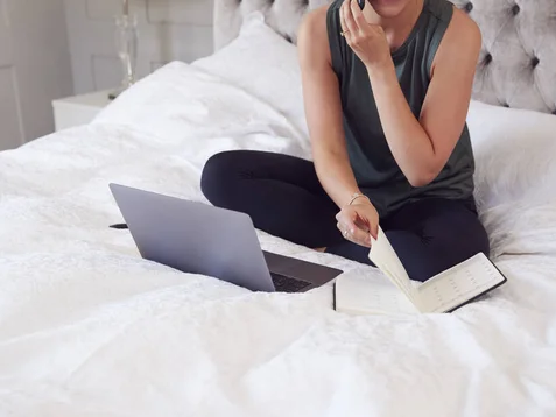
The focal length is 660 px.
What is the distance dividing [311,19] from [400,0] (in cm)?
22

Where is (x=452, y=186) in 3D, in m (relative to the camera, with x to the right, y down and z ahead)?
(0.33, -0.04, 1.23)

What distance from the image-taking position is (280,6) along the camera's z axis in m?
1.95

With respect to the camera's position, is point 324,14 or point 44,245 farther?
point 324,14

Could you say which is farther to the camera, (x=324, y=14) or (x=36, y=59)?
(x=36, y=59)

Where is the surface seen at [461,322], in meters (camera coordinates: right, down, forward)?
(0.21, 0.13, 0.76)

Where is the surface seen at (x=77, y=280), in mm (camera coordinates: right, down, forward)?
(-258, 92, 852)

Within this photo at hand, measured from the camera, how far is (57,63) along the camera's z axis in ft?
9.56

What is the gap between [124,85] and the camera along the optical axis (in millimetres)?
2470

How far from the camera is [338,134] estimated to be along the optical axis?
4.04ft

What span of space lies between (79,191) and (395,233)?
26.9 inches

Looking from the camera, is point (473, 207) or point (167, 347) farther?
point (473, 207)

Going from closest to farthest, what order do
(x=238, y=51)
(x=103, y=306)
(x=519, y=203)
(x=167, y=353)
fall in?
(x=167, y=353) → (x=103, y=306) → (x=519, y=203) → (x=238, y=51)

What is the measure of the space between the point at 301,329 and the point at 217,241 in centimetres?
21

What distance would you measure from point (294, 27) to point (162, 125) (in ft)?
1.80

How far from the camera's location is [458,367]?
2.19 feet

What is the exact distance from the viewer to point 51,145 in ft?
5.23

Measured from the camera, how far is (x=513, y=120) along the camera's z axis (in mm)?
1458

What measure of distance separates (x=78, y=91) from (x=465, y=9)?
1.92 m

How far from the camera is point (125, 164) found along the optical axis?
1511mm

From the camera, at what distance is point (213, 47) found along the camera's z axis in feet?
8.06

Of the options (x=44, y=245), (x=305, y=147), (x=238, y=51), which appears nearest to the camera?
(x=44, y=245)

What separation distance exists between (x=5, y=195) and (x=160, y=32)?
145 centimetres
